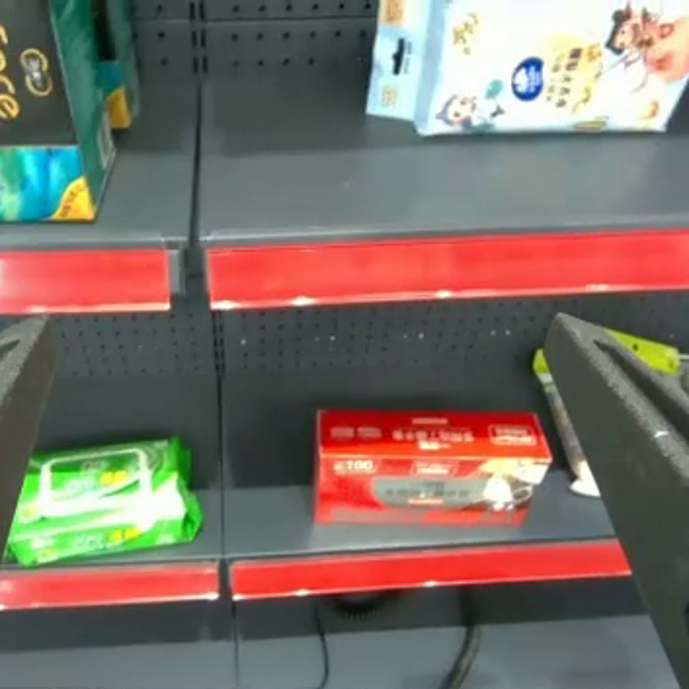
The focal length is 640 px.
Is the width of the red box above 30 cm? No.
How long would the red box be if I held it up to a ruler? ~23.8 cm.
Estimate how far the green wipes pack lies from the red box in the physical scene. ~33.9 cm.
